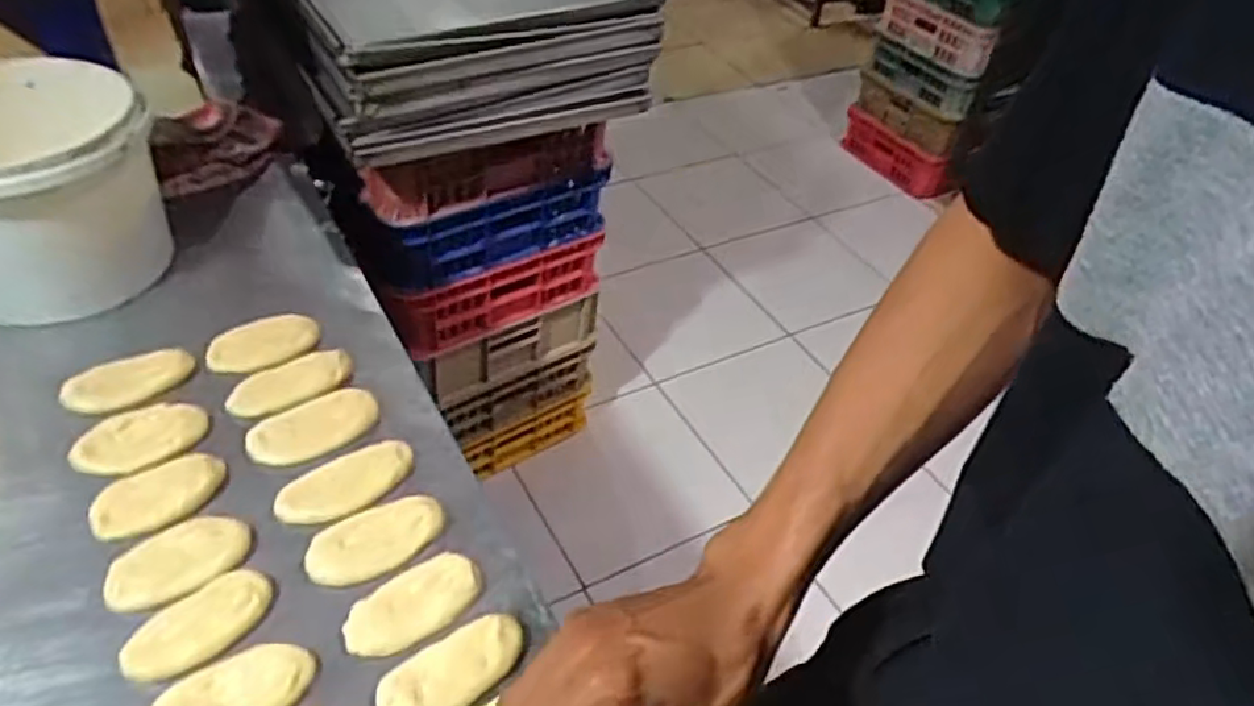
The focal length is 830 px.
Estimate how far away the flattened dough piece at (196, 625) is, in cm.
58.2
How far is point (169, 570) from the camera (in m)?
0.60
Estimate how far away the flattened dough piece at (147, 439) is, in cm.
68.0
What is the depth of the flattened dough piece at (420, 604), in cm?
60.0
